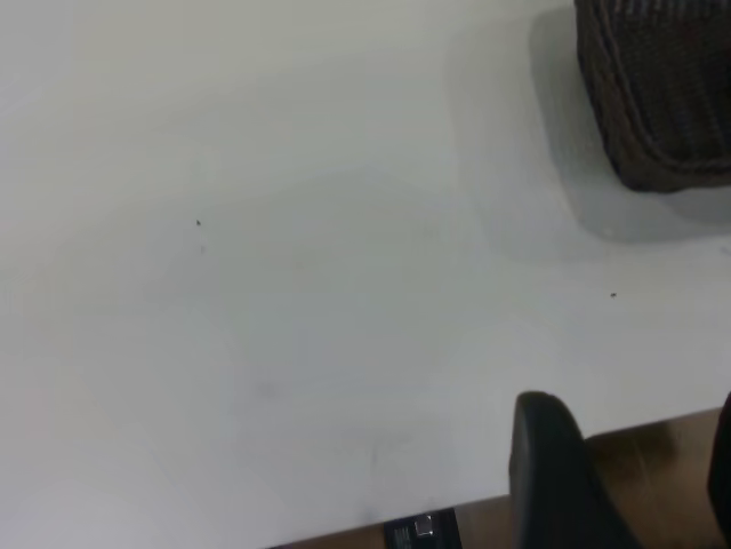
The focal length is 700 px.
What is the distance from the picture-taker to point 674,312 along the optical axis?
48.4 cm

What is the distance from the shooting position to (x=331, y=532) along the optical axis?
0.452 metres

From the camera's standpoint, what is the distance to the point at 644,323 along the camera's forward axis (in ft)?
1.582

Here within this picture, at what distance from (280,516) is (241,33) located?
14.37 inches

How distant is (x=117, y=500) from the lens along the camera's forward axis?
46.1 cm

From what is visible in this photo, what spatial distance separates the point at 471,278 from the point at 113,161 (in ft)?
0.920

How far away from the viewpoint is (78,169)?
0.528 m

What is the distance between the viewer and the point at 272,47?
552 millimetres

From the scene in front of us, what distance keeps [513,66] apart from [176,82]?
0.260 metres

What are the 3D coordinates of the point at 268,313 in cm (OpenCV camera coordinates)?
(-7.3, 2.2, 49.3)

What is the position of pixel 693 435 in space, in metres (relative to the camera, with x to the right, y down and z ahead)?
(0.543, 0.258, 1.197)

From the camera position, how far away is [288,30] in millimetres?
556

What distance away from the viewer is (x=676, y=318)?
0.483 meters

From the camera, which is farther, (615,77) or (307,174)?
(307,174)

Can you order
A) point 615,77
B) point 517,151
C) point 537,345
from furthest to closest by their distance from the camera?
point 517,151, point 537,345, point 615,77

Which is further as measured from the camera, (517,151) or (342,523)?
(517,151)

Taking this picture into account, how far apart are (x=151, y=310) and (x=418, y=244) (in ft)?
0.641

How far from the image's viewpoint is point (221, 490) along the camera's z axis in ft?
1.511

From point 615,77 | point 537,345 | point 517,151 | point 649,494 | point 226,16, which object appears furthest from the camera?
point 649,494

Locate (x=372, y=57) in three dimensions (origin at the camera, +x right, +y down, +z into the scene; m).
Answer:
(0.000, -0.175, 0.547)

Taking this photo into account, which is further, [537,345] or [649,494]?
[649,494]

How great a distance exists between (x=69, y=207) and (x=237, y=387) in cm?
18.7

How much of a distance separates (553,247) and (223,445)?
26.6 centimetres
